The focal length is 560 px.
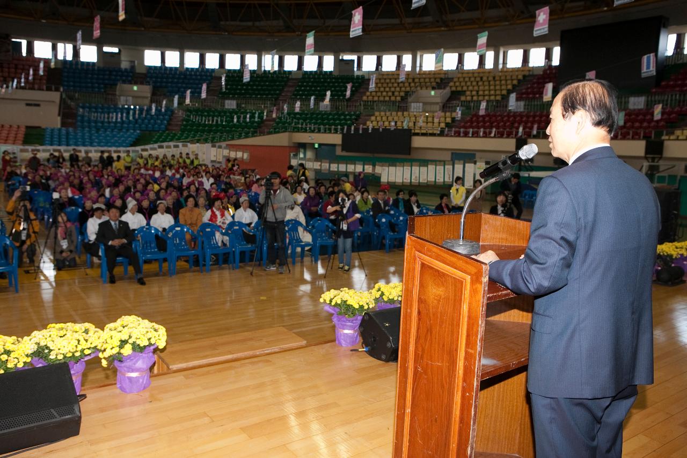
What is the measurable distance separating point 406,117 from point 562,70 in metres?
6.84

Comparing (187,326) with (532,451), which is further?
(187,326)

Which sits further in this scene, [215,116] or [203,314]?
[215,116]

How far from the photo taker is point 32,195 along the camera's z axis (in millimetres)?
12734

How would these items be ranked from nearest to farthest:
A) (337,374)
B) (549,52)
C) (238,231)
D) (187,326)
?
(337,374), (187,326), (238,231), (549,52)

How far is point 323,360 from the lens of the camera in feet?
14.8

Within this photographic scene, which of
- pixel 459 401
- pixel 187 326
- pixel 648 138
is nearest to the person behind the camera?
pixel 459 401

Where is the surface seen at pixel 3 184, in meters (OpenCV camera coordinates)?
(-12.39, -1.62, 20.52)

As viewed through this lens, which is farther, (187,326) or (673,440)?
(187,326)

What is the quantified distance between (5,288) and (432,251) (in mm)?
7180

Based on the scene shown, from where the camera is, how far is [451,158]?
22875 millimetres

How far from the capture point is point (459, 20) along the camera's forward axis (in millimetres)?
28859

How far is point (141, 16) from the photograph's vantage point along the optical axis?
32.5 metres

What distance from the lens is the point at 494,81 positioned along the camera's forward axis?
90.6ft

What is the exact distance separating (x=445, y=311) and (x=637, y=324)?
62 cm

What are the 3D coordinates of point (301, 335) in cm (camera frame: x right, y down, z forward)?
(-43, 111, 584)

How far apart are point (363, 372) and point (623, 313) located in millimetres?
2720

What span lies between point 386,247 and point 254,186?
428 cm

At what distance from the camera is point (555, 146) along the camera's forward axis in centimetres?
191

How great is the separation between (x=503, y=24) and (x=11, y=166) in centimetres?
2195

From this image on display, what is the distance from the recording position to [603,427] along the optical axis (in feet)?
6.21

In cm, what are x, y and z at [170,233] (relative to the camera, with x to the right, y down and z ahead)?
(-264, 7, 862)

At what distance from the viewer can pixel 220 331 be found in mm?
5949
